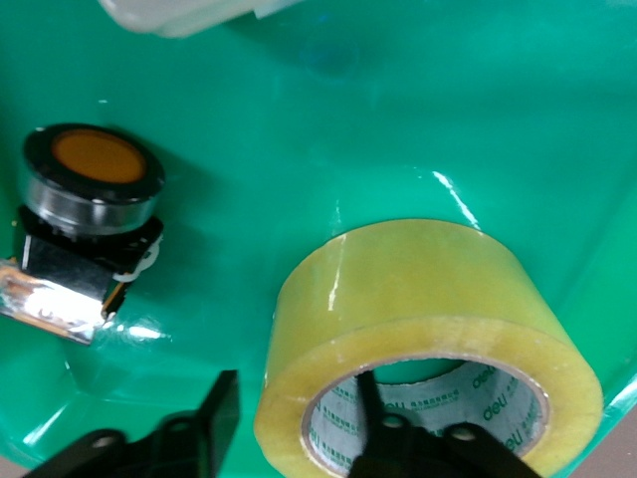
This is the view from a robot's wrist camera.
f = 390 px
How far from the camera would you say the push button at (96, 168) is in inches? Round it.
4 inches.
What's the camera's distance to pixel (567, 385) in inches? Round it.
4 inches.
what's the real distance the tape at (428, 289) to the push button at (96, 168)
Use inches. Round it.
4 inches.
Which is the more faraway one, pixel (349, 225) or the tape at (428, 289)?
Pixel (349, 225).
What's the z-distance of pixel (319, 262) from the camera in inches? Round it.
5 inches.
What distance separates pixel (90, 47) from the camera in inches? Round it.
4 inches.
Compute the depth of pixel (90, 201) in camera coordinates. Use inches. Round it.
4 inches.
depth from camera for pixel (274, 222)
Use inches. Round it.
5 inches.
